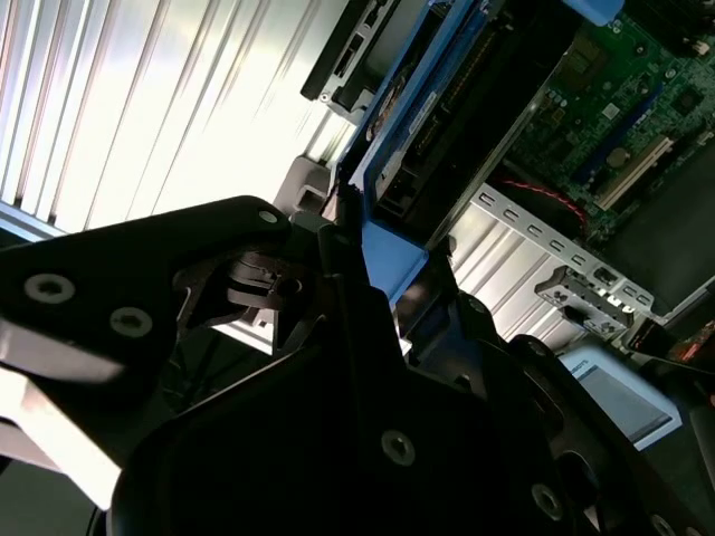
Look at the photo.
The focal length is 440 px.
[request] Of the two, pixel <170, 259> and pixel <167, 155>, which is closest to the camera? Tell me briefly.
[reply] Looking at pixel <170, 259> and pixel <167, 155>, what sits nearer the lens is pixel <170, 259>.
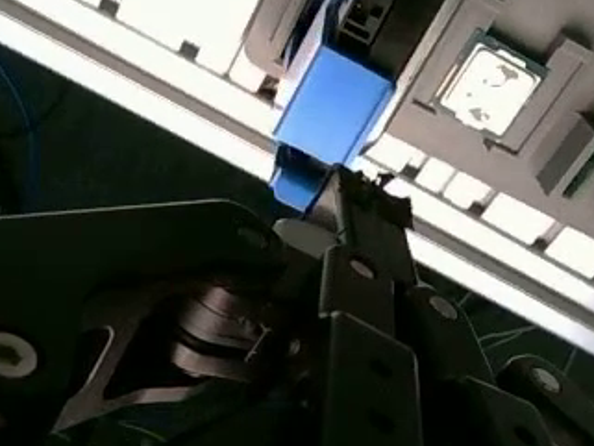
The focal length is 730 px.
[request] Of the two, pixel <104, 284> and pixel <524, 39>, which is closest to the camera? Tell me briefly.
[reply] Looking at pixel <104, 284> and pixel <524, 39>, what sits nearer the lens is pixel <104, 284>.
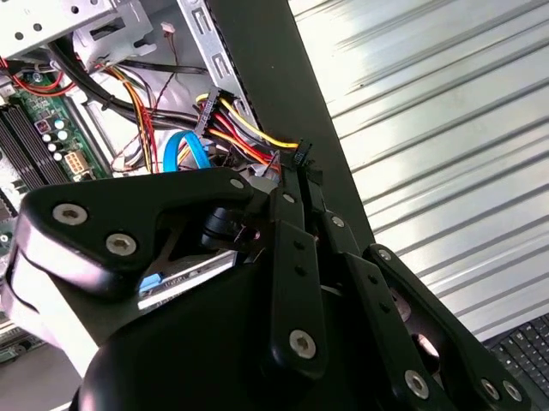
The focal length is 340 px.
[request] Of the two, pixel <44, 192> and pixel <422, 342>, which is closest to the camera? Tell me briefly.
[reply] Looking at pixel <44, 192> and pixel <422, 342>, what sits nearer the lens is pixel <44, 192>.
